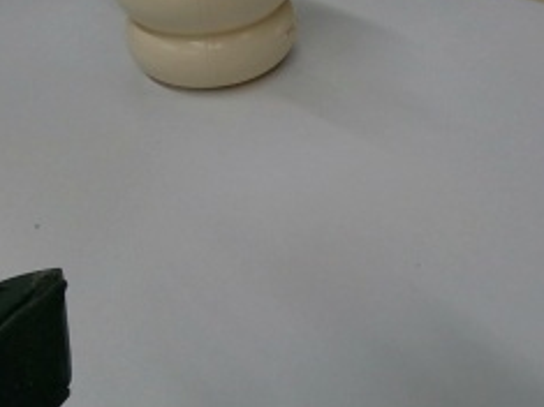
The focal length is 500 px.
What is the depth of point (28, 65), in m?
0.325
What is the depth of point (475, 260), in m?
0.199
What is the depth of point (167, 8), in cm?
25.0
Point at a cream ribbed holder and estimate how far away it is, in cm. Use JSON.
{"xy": [211, 17], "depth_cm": 25.3}
